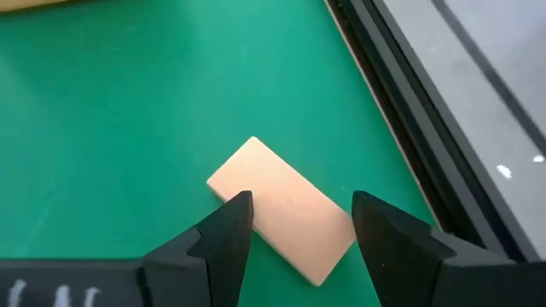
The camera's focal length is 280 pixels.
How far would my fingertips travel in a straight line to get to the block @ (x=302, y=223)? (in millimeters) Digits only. 8
